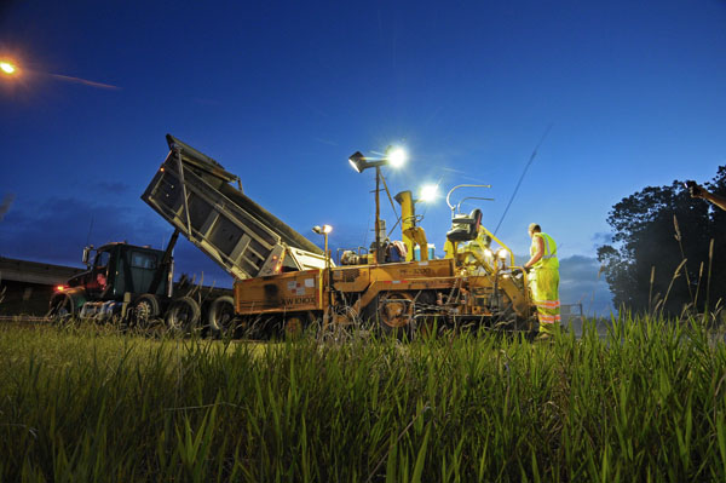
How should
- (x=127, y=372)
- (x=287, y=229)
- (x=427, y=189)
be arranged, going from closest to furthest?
(x=127, y=372)
(x=427, y=189)
(x=287, y=229)

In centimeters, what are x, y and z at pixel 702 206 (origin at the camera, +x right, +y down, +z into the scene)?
(2418, -250, 3019)

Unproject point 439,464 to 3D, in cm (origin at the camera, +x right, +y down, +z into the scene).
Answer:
(27, 77, 147)

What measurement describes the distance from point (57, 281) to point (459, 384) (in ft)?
96.1

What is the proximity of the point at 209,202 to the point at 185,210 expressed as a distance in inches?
23.8

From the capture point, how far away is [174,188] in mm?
11117

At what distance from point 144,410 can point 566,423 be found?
66.2 inches

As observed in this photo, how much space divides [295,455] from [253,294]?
29.1 ft

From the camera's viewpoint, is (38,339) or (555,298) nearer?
(38,339)

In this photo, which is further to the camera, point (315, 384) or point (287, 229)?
point (287, 229)

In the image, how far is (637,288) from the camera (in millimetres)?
32031

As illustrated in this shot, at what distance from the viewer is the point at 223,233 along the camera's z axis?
34.8ft

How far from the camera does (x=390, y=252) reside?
29.9ft

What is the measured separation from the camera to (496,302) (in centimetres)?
734

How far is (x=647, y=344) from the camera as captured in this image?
2.21 meters

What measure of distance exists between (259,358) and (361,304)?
5.96 m

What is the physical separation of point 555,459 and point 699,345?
118 cm

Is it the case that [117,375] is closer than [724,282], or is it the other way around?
[117,375]

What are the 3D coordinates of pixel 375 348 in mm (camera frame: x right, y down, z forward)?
(80, 672, 2676)

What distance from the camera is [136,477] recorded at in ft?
4.65

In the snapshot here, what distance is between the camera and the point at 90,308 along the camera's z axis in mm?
11969

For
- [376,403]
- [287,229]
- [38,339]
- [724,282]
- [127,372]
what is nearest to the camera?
[376,403]

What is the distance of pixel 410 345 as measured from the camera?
265 centimetres
